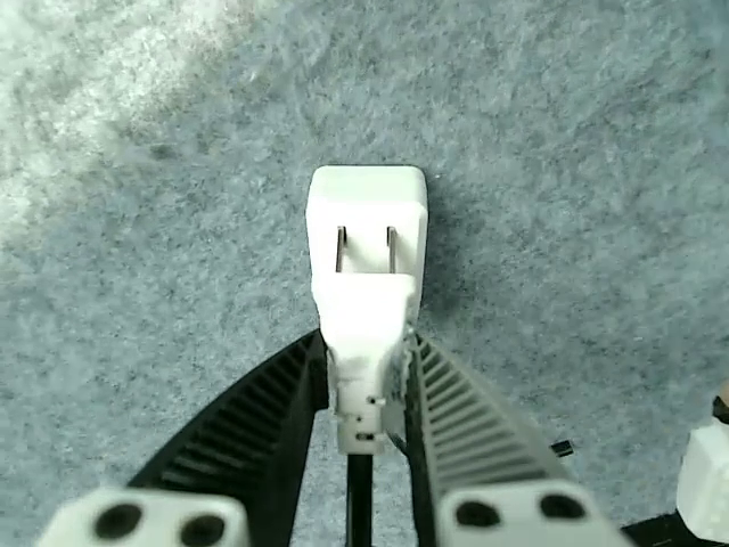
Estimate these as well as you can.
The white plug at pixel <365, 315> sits 12.4 cm from the camera.
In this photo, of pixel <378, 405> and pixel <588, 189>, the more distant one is pixel <588, 189>.
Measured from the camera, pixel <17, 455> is 21.8 cm away.
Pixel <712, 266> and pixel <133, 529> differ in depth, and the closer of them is pixel <133, 529>.
